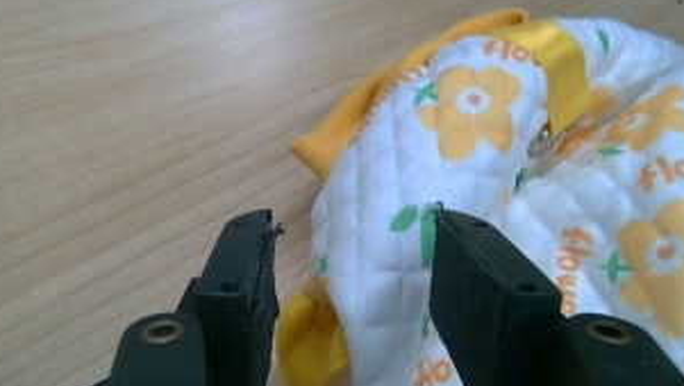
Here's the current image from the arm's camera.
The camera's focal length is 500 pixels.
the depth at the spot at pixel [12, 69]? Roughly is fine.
8 inches

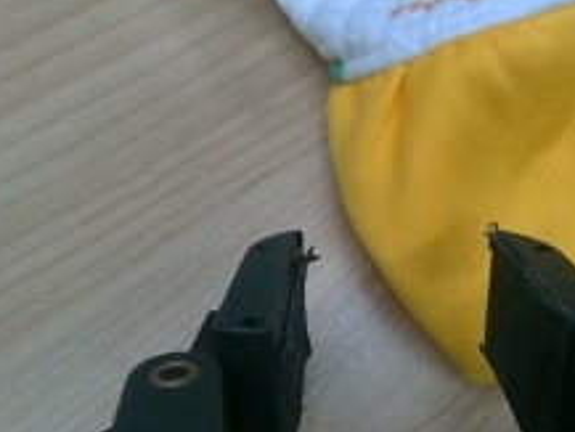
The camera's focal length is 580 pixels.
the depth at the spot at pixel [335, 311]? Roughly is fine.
5 inches

